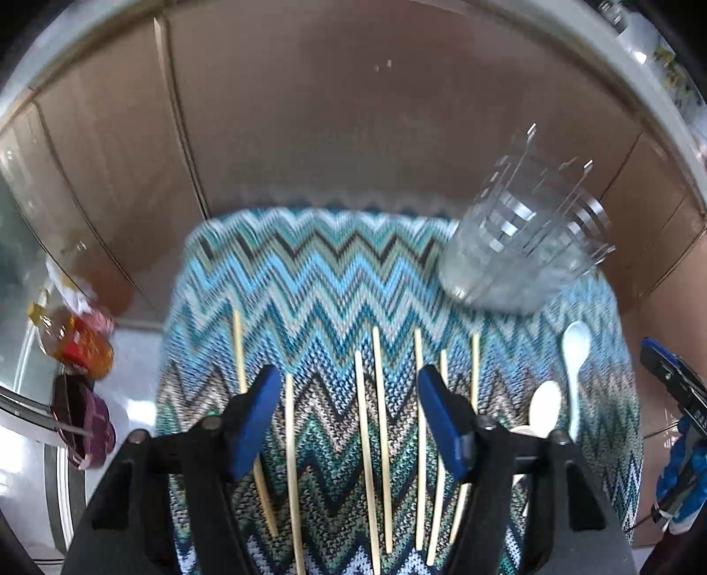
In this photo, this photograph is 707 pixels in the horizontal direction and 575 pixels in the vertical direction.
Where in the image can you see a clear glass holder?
(522,248)

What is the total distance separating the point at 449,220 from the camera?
323 mm

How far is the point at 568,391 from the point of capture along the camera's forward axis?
0.21 meters

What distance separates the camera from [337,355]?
0.732 feet

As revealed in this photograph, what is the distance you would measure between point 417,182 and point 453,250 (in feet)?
0.35

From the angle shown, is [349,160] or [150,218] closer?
[349,160]

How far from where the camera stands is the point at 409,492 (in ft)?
0.55

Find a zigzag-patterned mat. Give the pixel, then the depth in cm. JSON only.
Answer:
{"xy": [308, 282], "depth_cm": 25.7}

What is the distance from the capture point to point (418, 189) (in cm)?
29.7

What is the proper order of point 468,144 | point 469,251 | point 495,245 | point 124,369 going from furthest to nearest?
point 124,369 > point 468,144 > point 469,251 > point 495,245

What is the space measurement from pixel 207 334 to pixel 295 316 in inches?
3.19

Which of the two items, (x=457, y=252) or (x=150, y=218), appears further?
(x=150, y=218)

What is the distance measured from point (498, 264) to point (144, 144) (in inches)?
15.39

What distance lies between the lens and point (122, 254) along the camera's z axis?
37.3 cm

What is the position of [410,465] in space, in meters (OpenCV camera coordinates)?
(0.047, 0.131, 0.179)

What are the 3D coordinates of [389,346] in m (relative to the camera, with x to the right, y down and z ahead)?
(0.034, 0.042, 0.232)

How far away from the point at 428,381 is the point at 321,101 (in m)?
0.25

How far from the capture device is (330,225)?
0.984 feet

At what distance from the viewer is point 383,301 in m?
0.25
